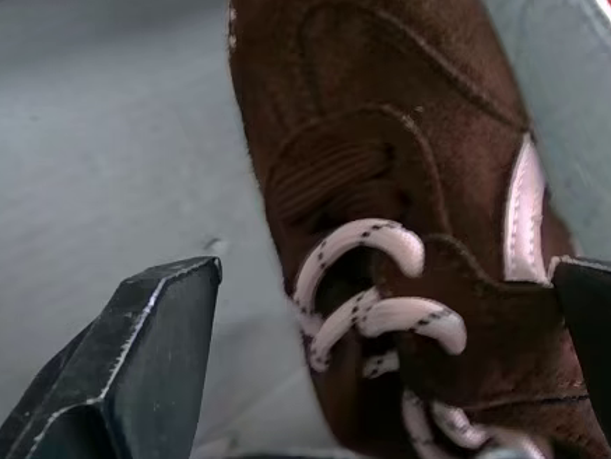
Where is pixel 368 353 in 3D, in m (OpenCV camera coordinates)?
(0.011, 0.021, 0.095)

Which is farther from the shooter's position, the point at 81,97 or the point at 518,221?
the point at 81,97

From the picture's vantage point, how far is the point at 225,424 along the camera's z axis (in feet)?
0.430

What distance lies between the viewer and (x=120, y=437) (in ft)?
0.201

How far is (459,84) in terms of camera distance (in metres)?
0.102

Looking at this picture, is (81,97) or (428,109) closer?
(428,109)

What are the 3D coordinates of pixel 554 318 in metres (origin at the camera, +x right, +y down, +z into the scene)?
(0.042, 0.015, 0.090)

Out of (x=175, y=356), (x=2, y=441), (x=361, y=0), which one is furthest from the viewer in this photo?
(x=361, y=0)

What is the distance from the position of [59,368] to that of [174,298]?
19 millimetres

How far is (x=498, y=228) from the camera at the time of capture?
10.2cm

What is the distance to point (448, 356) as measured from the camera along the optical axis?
0.088 meters

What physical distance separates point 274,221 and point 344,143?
2.0 centimetres

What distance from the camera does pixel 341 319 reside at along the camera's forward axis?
9.3cm

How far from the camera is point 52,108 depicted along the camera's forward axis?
0.161 metres

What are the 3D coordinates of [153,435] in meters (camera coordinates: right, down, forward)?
(-0.019, 0.026, 0.069)

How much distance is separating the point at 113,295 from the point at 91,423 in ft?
0.071

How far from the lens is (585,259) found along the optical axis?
0.096m

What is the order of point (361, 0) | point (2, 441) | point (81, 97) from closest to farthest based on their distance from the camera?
point (2, 441)
point (361, 0)
point (81, 97)

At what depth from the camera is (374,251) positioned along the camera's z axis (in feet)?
0.309

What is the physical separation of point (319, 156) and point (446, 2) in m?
0.039

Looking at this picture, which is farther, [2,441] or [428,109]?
[428,109]

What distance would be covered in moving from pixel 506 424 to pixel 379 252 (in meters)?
0.035
